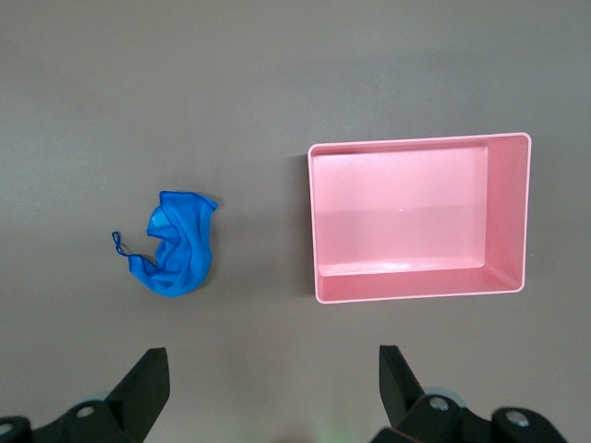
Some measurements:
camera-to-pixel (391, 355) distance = 13.6 centimeters
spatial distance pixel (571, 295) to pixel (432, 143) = 39.6 centimeters
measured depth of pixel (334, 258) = 64.0 centimeters
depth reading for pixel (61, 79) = 59.4 centimeters
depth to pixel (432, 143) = 57.5 centimeters
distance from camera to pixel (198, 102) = 59.9 centimeters
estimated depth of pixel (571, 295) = 65.2 centimeters
